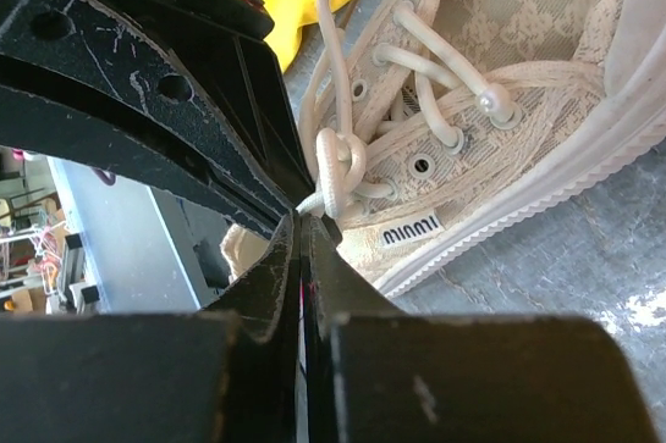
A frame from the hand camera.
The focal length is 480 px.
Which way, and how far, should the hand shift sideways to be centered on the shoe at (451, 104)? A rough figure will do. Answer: Right: 2 in.
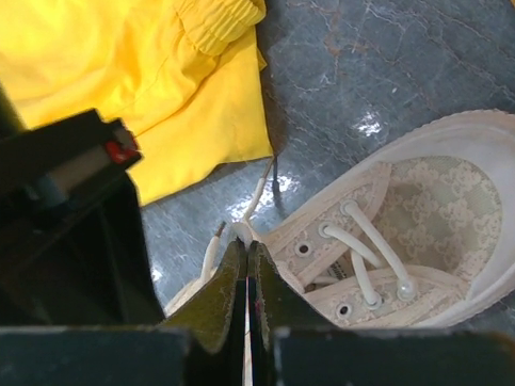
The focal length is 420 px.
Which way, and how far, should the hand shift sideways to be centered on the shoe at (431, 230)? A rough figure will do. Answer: Right: 4 in.
